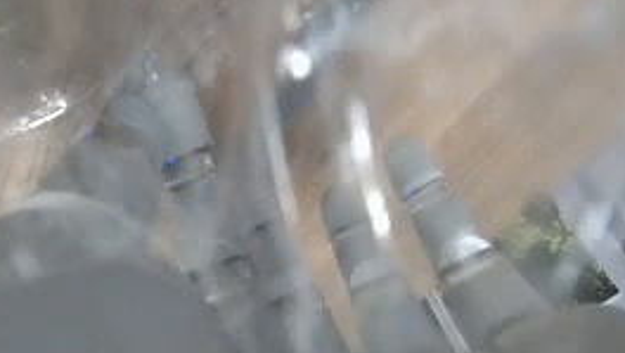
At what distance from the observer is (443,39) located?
0.664 ft

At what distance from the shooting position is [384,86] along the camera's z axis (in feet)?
0.677

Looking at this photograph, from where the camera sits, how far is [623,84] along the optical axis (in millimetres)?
310

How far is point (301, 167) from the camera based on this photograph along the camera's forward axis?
8.42 inches

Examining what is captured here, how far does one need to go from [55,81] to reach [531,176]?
0.296 metres

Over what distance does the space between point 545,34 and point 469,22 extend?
0.158 ft

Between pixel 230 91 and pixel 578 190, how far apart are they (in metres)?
0.294

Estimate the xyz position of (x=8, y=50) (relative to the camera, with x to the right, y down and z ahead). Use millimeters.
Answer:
(-72, -27, 123)

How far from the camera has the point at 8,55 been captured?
124 mm

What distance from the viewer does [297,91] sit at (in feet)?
0.599

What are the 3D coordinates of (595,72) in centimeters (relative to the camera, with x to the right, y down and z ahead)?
(13.6, -4.4, 28.3)

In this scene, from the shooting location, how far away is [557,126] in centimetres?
31.0

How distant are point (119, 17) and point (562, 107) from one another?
24.1 cm

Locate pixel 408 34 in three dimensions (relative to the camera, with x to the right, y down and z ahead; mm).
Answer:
(31, -43, 191)

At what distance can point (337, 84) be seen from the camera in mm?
191

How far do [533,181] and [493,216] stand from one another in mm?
33

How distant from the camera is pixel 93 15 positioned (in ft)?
0.421
